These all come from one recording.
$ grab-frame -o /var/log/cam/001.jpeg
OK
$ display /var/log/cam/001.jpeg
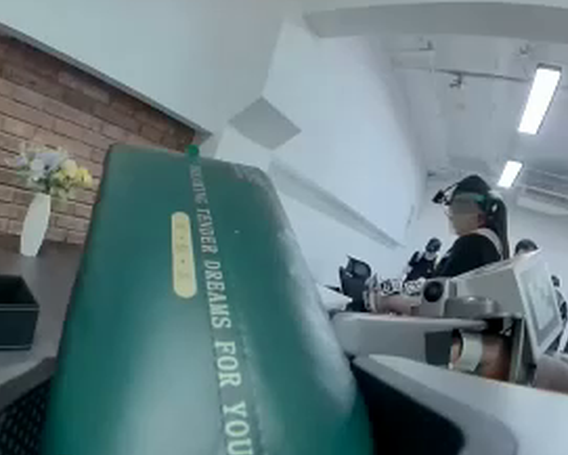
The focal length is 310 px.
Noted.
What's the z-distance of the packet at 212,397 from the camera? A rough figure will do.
79 mm

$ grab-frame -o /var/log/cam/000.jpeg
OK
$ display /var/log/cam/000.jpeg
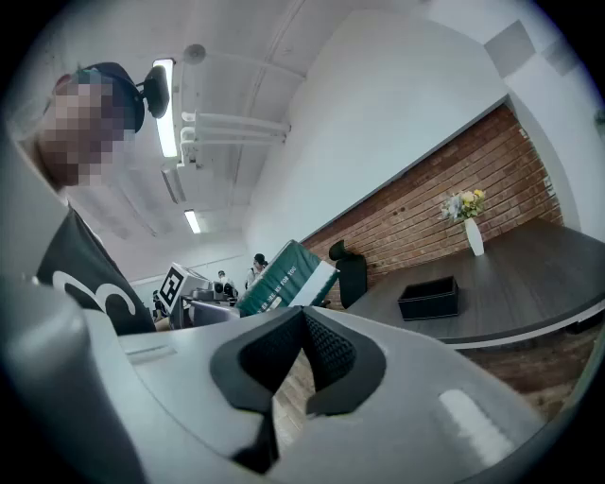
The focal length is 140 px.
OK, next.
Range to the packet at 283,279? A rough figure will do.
147 mm

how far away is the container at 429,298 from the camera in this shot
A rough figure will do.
345 mm

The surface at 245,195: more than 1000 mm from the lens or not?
yes

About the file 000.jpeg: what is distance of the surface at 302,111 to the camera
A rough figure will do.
1327 mm

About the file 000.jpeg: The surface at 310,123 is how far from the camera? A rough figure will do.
1283 mm

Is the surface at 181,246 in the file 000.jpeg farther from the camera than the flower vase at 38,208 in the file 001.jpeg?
yes

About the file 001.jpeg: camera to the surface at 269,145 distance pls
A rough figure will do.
1582 mm

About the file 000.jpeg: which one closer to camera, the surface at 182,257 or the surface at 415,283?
the surface at 415,283

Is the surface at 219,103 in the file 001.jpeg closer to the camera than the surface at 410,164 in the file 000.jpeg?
no

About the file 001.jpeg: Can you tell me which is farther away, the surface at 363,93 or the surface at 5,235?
the surface at 363,93

